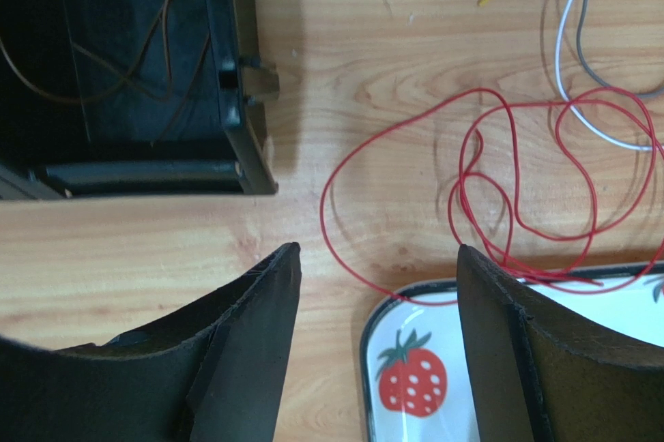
Which direction, right or left, takes the gripper farther from the black compartment box at pixel (x=124, y=144)? right
Will moving the gripper forward by 50 millimetres undershoot the black compartment box at pixel (x=124, y=144) at the fingertips? Answer yes or no. yes
